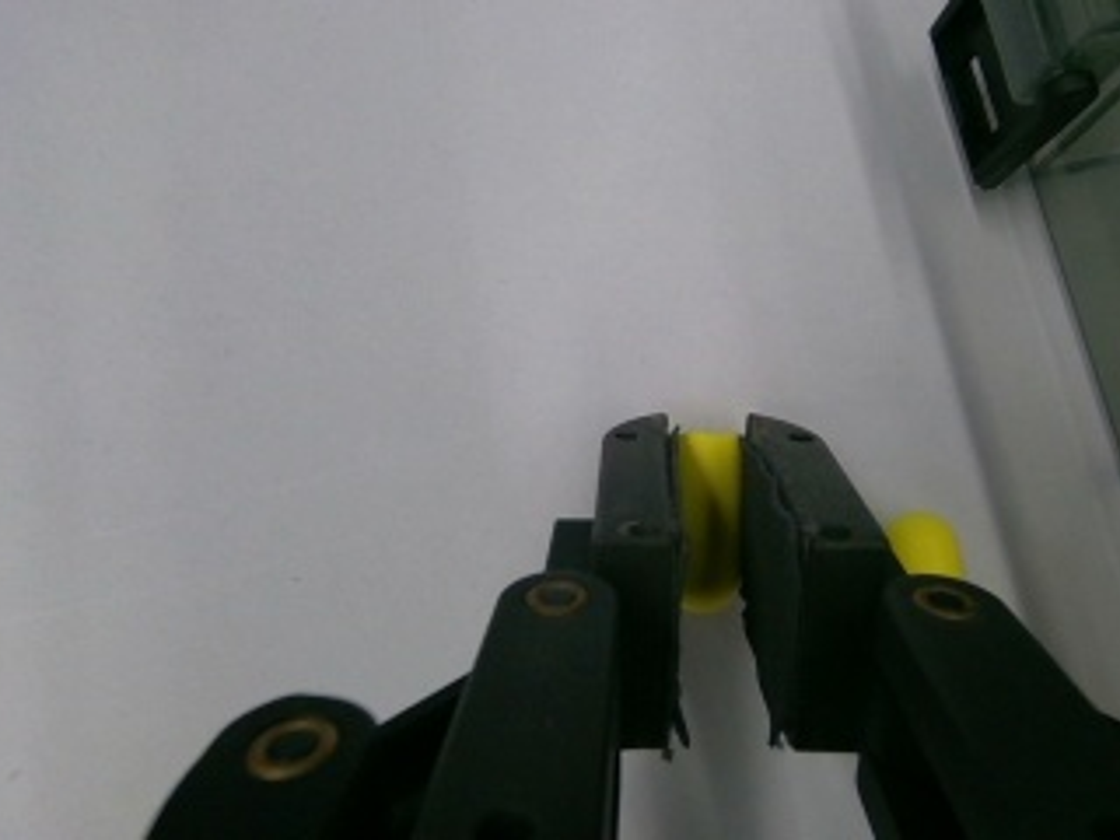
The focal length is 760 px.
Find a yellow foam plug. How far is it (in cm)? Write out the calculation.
Position in the image: (708, 453)
Edges: (710, 432), (710, 610)
Apparent size = 610 - 432 = 178 px
True size ~ 2.1 cm
Depth = focal length * true size / apparent size = 760 * 2.1 / 178 = 9.0 cm
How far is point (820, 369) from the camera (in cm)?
11.6
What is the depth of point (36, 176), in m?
0.127
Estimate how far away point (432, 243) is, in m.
0.122
